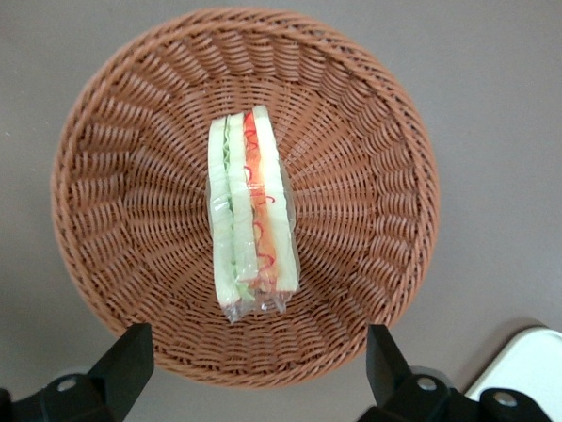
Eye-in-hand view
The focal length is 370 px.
1. At what distance from the camera does the cream rectangular tray at 541,360 appear? Round it. Spell it out.
thirty-five centimetres
2. In three-dimensional space, how far apart are the round reddish-brown wicker basket at 109,123 and the cream rectangular tray at 541,360? Round it. Spell it out.
forty-five centimetres
3. Distance of the sandwich at 250,219 from the lens? Round it. Spell it out.
twenty-two centimetres
